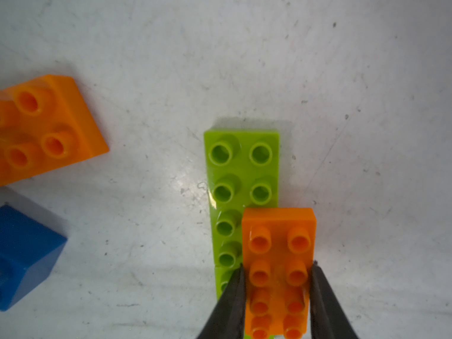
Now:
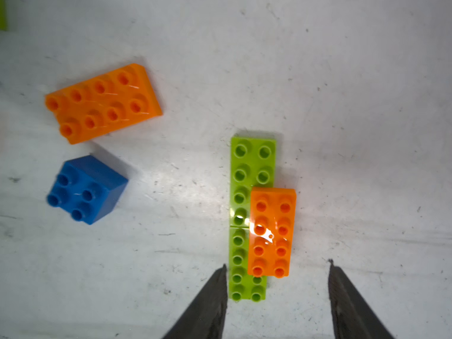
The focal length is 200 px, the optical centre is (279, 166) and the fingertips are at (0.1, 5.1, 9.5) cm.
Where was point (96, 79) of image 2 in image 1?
out of view
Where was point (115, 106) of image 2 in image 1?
[21, 144]
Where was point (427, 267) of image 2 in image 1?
out of view
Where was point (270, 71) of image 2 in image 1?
[273, 89]
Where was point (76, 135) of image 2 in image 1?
out of view
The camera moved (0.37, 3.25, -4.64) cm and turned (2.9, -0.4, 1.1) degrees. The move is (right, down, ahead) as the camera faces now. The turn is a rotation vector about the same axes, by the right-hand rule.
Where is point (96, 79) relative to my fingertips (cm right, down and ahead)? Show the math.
Same point in image 1: out of view, so can't triangulate
Depth ~ 11.9 cm
Right of the camera ~ -10.9 cm
Down from the camera ~ -4.9 cm
From the fingertips = (right, down, depth) - fingertips = (-10.9, -4.9, 11.9) - (0.1, 5.1, 9.5) = (-11.0, -10.0, 2.4) cm
If I closed now, would that point be between the fingertips? no
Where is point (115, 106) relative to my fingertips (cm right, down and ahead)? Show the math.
Same point in image 1: (21, 144)
Lens distortion: small
With the camera's turn undone = (21, 144) rotated by (-2.9, 0.4, -1.1) degrees = (25, 159)
Parallax in x = 25 - 115 = -90 px
Pixels from centre = 25 - 279 = -254 px
Depth = (focal length * move right - pixels from centre * move ahead) / parallax = (200 * 0.37 - (-254) * (-4.64)) / (-90) = (74 - 1178.56) / (-90) = -1104.56 / (-90) = 12.3 cm
Right of the camera ~ -10.2 cm
Down from the camera ~ -3.5 cm
From the fingertips = (right, down, depth) - fingertips = (-10.2, -3.5, 12.3) - (0.1, 5.1, 9.5) = (-10.3, -8.6, 2.8) cm
If I closed now, would that point be between the fingertips? no
